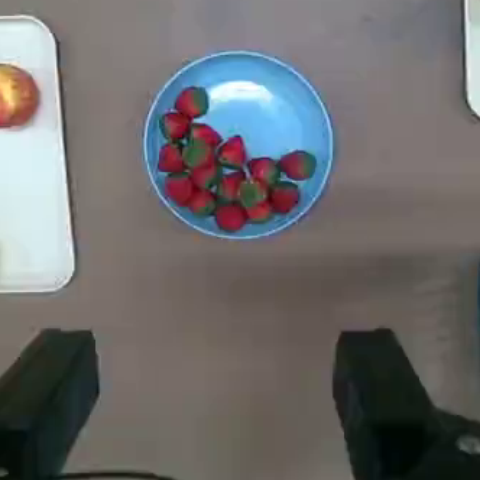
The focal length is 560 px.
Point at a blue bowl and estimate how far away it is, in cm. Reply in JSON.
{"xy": [262, 101], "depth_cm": 60.0}
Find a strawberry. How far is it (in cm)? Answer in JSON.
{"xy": [191, 101], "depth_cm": 57.7}
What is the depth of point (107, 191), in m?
0.62
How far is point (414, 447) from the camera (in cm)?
9.7
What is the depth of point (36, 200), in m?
0.63
